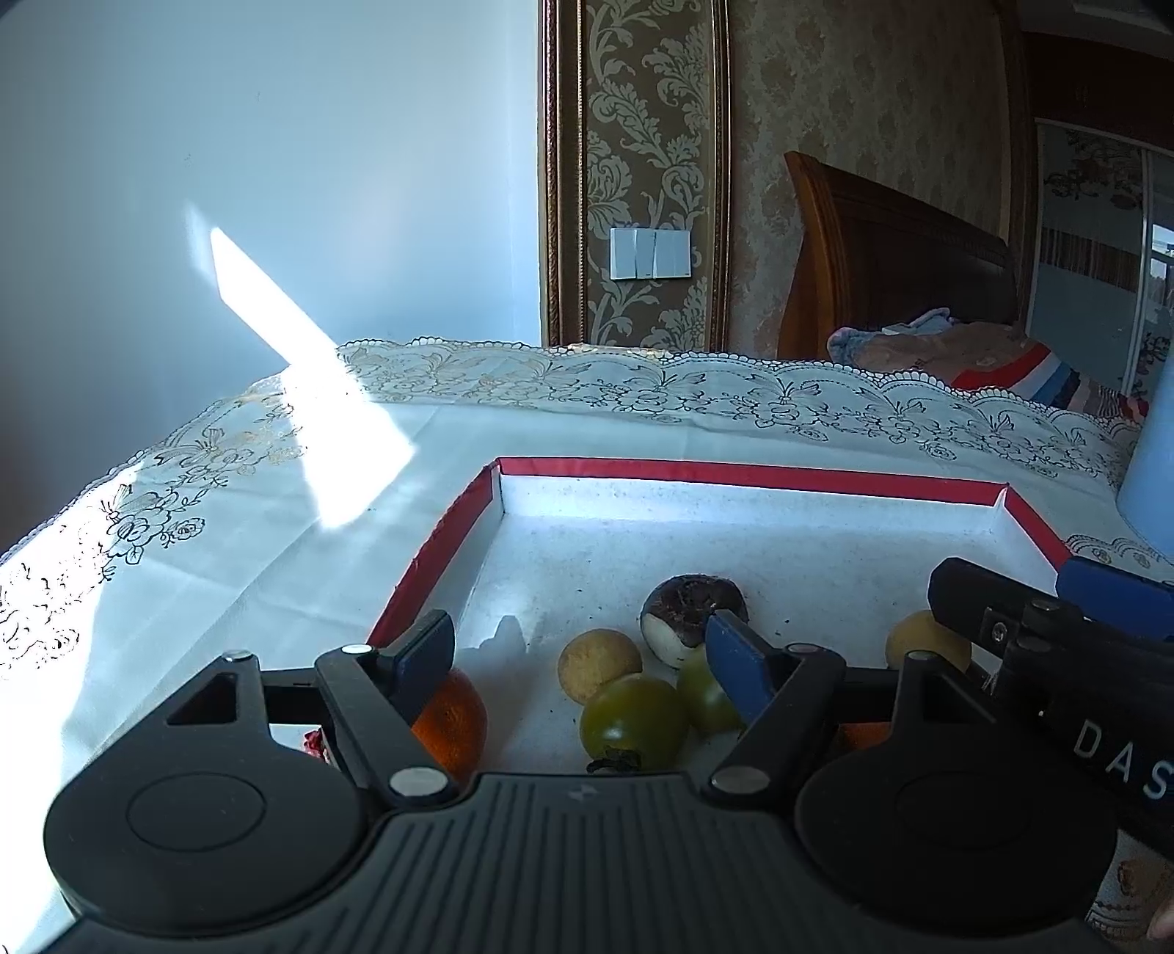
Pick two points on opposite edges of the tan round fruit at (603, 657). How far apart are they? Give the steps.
True size ≈ 2.9 cm
Opposite edges: (560, 683), (632, 641)
Size in the image = √((632 - 560)² + (683 - 641)²) = 83 px
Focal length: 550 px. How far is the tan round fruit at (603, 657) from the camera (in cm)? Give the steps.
Distance from the camera = focal length · true size / size in the image = 550 · 2.9 / 83 = 19.2 cm
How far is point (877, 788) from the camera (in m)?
0.053
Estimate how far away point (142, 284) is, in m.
0.562
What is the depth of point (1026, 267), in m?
2.114
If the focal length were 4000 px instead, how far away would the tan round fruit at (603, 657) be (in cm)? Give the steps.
Distance from the camera = focal length · true size / size in the image = 4000 · 2.9 / 83 = 139.8 cm
